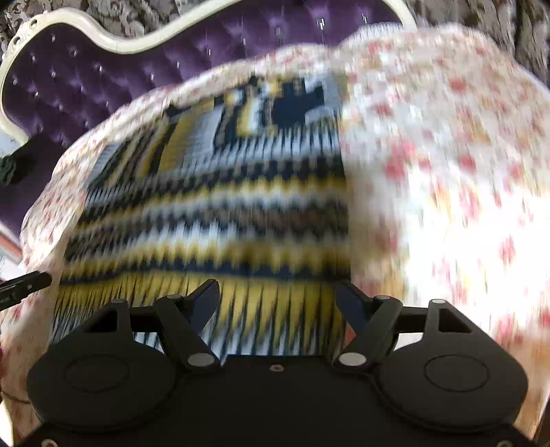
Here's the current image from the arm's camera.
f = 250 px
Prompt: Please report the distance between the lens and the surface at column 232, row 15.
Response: 42.3 cm

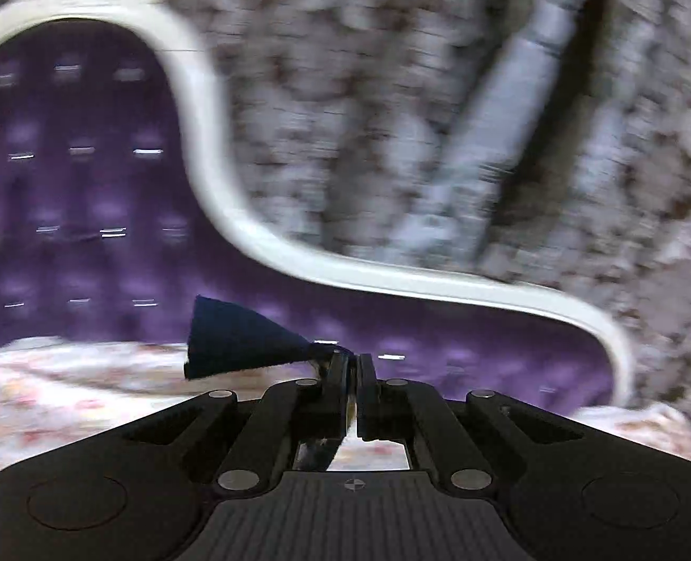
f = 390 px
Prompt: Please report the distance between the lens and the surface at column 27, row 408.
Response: 33.3 cm

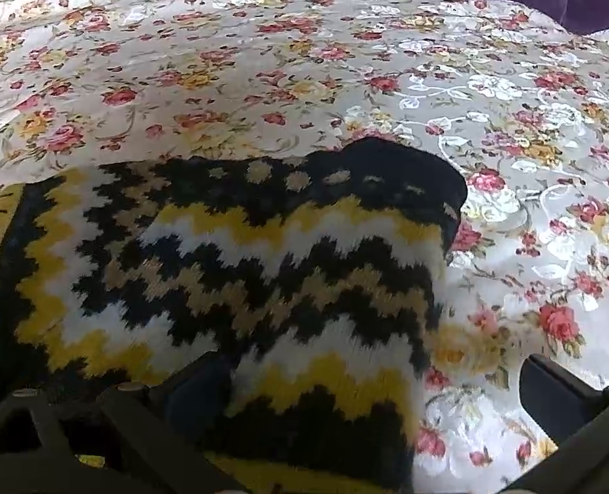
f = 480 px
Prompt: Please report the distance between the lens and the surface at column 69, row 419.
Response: 8.2 cm

